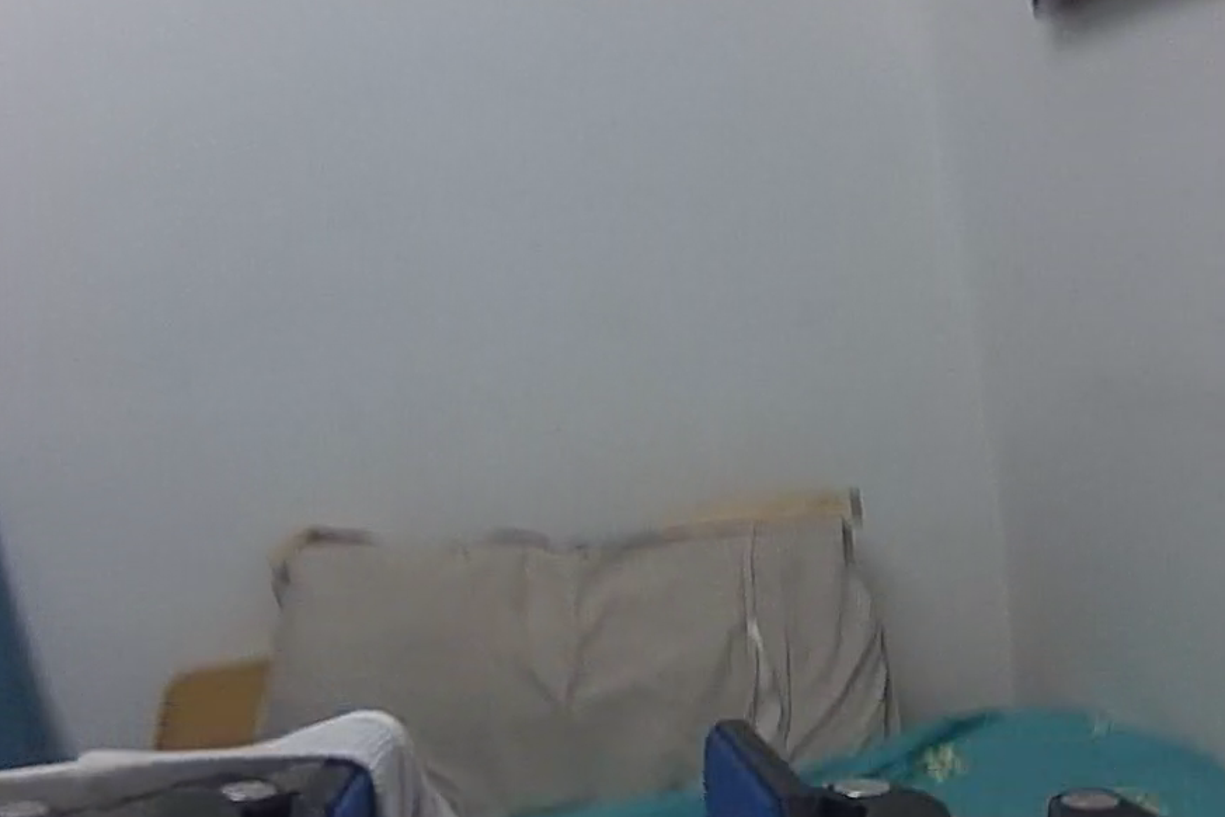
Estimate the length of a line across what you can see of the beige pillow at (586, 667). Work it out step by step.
Physical size ≈ 72.7 cm
Edge pixels: (266, 690), (885, 647)
Apparent size = √((885 - 266)² + (690 - 647)²) = 620 px
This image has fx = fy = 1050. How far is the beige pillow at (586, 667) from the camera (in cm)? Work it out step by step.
Distance from the camera = focal length × physical size / apparent size = 1050 × 72.7 / 620 = 123.1 cm
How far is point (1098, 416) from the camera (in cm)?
108.9
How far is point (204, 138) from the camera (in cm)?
124.5
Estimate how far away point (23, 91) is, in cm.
121.6
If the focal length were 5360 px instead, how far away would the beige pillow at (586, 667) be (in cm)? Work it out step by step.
Distance from the camera = focal length × physical size / apparent size = 5360 × 72.7 / 620 = 628.5 cm
